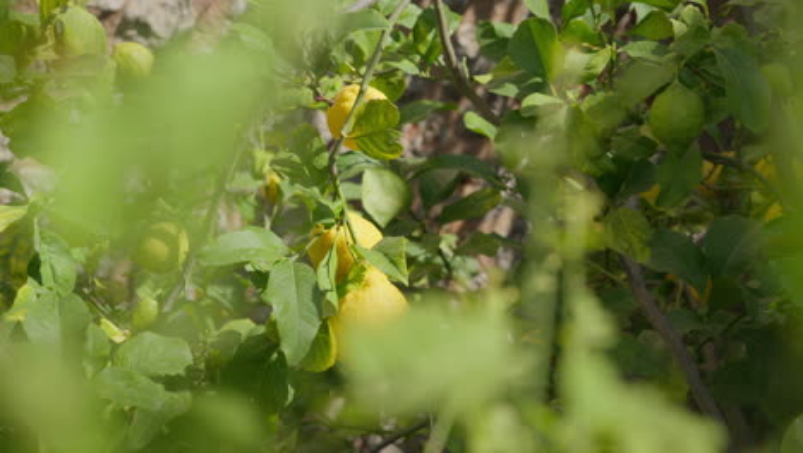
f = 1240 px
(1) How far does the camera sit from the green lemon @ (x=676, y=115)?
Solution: 4.3 ft.
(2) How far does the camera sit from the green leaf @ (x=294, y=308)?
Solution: 3.9 ft.
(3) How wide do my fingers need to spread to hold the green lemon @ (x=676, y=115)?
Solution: 0.2 ft.
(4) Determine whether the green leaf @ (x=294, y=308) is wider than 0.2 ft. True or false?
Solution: False.
